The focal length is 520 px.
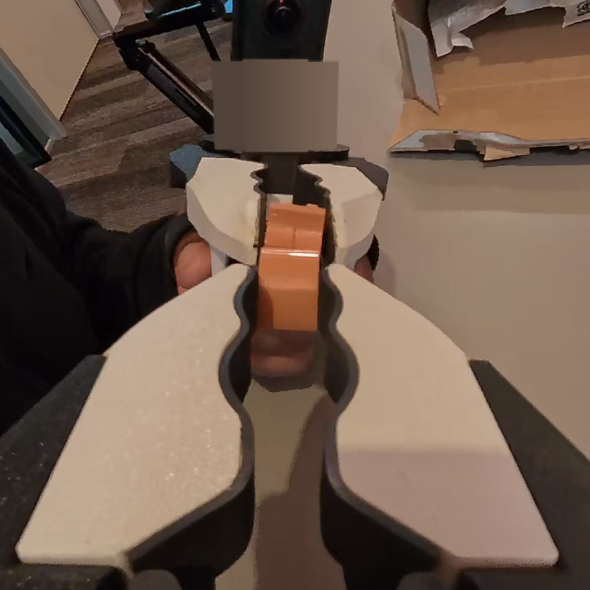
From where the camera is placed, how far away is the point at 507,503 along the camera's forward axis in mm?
70

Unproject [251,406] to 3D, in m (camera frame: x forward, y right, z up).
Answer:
(0.298, -0.026, -0.065)

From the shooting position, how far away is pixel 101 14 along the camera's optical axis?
10.021 feet

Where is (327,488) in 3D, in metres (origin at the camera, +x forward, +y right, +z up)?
(0.073, 0.005, -0.028)

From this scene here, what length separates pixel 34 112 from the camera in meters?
2.39

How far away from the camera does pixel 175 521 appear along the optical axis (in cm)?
6.6

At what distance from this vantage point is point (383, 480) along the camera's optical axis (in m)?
0.07

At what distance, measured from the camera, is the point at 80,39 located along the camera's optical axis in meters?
2.95

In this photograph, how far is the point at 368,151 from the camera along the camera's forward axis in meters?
0.40

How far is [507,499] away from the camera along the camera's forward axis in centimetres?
7.0

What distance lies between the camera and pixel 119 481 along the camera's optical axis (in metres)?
0.07

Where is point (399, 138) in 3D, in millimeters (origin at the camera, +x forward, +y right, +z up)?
(384, 76, 112)
